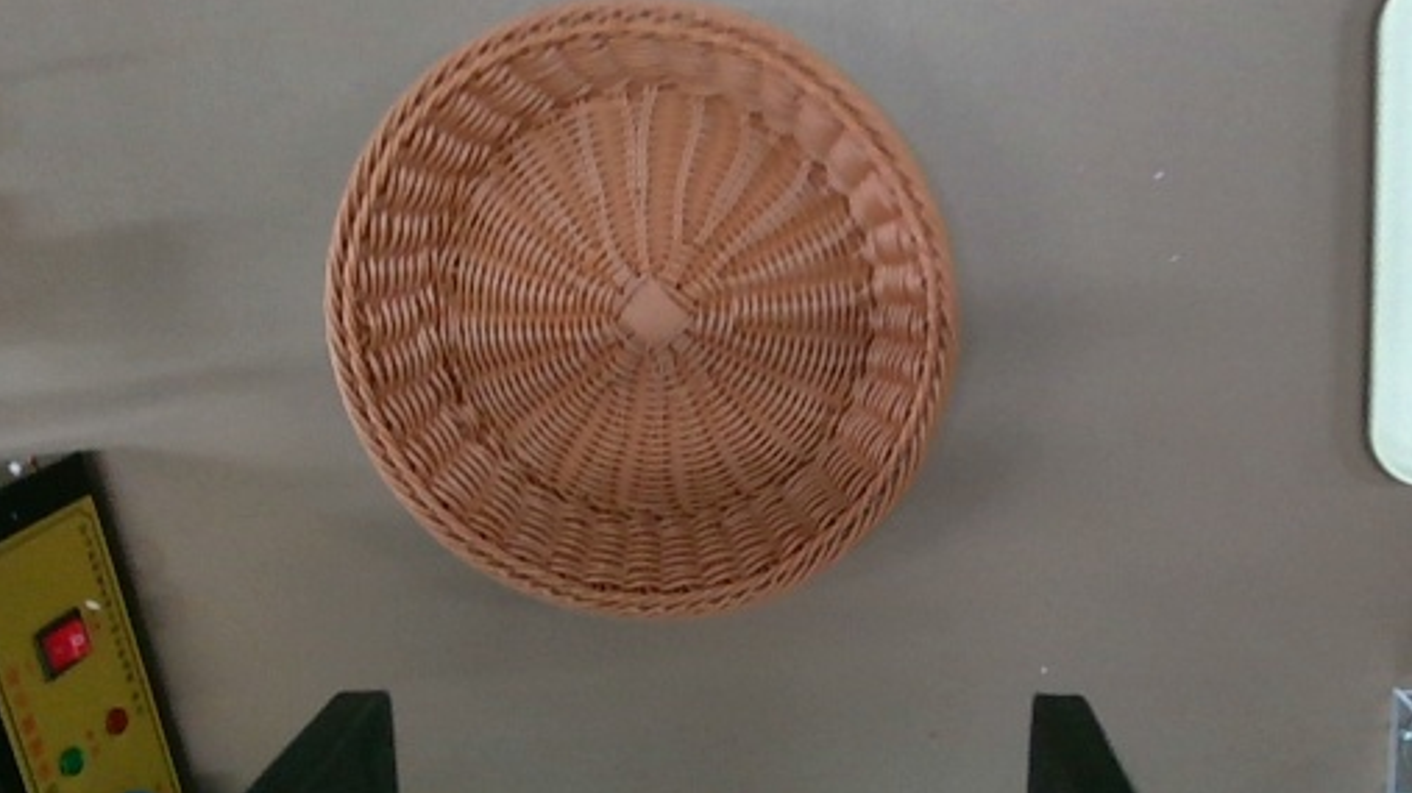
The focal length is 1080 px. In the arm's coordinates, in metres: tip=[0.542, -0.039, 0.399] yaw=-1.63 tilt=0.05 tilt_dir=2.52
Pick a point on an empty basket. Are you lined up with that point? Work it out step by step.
Empty basket: pixel (641, 304)
Where the gripper would land: (791, 312)
Gap right in the image ≈ -0.074 m
Gap up in the image ≈ 0.004 m
Image right, in the arm's axes = (cos(yaw), sin(yaw)) = (cos(-1.63), sin(-1.63)) = (-0.059, -0.998)
Image up, in the arm's axes = (-sin(yaw), cos(yaw)) = (0.998, -0.059)
Move = gap right × image right + gap up × image up = -0.074 × (-0.059, -0.998) + 0.004 × (0.998, -0.059) = (0.008, 0.074) m
Target = tip + move = (0.542, -0.039) + (0.008, 0.074) = (0.550, 0.035) m
Distance to move = √(0.008² + 0.074²) = 0.074 m
Lined up (within 0.02 m)? 0.074 ≥ 0.02, so no
